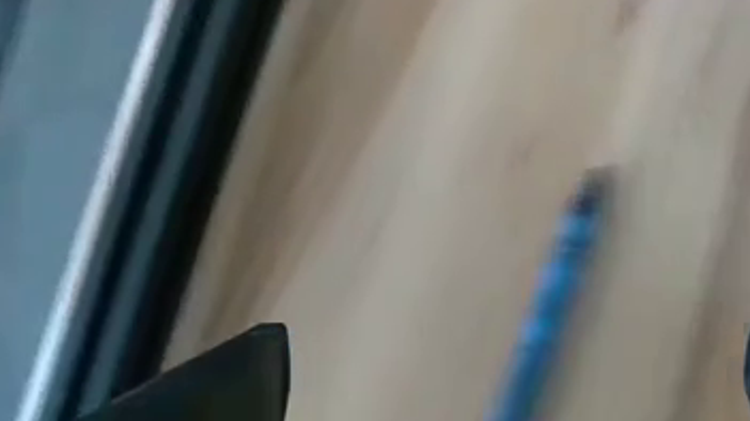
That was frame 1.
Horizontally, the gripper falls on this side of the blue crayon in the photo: left
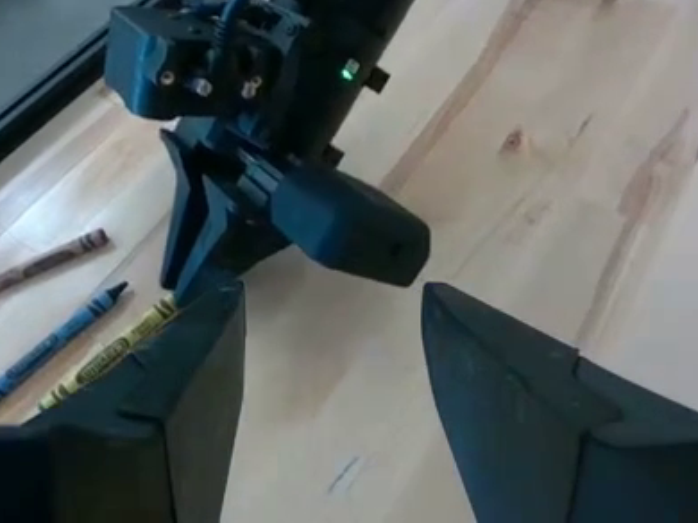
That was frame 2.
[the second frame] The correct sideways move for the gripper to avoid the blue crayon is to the right.
